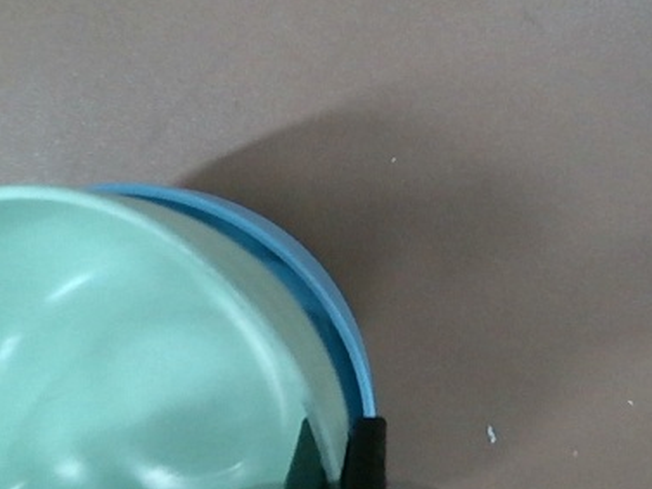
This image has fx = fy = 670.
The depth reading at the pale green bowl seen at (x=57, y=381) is 20 centimeters.
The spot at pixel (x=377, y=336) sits 23 centimeters from the camera.
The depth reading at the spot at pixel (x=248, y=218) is 20 centimeters.
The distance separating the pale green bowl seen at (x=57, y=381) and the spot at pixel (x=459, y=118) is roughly 14 centimeters.
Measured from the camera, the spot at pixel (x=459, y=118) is 20 centimeters away.
